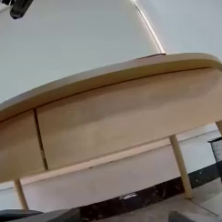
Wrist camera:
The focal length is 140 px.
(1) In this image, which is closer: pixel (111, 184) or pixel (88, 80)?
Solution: Pixel (88, 80)
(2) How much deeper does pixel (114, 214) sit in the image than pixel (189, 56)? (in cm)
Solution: 33.8 cm
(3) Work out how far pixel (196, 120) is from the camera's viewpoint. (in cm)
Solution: 22.6 cm
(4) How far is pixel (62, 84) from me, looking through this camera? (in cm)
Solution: 21.9 cm
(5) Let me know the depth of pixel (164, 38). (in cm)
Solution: 105.3 cm
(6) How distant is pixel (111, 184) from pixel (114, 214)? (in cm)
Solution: 16.3 cm
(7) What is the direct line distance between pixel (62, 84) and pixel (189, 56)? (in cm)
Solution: 22.7 cm
